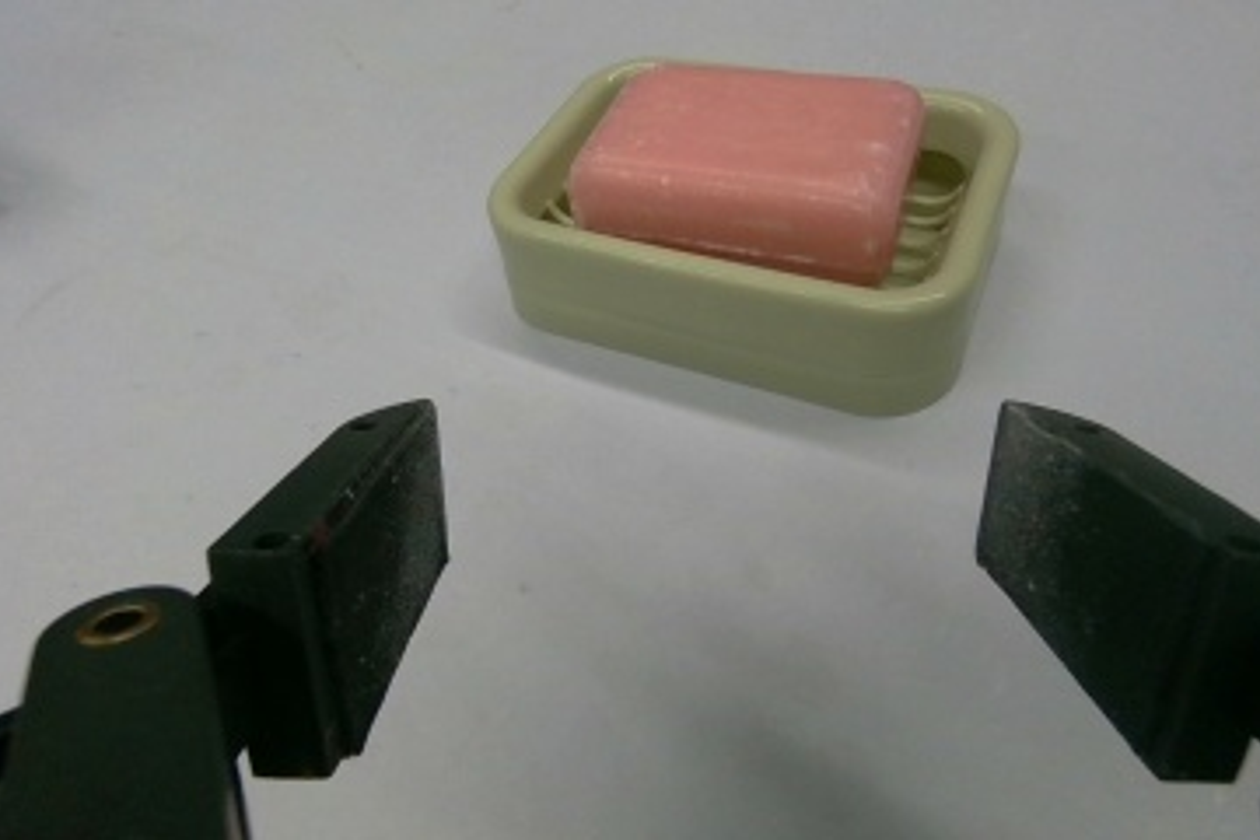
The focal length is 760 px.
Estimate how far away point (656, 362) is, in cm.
19.7
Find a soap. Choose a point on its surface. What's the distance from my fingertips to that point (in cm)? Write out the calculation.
Where the fingertips would meet: pixel (709, 463), depth ≈ 11.2 cm
Soap: pixel (750, 145), depth ≈ 17.2 cm
Forward = object depth - fingertip depth = 17.2 - 11.2 = 6.0 cm
Right of the fingertips ≈ 1.4 cm
Down from the fingertips ≈ -6.9 cm
Total distance = √(forward² + right² + down²) = √(6.0² + 1.4² + (-6.9)²) = 9.3 cm
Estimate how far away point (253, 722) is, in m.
0.07
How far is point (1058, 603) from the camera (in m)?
0.09
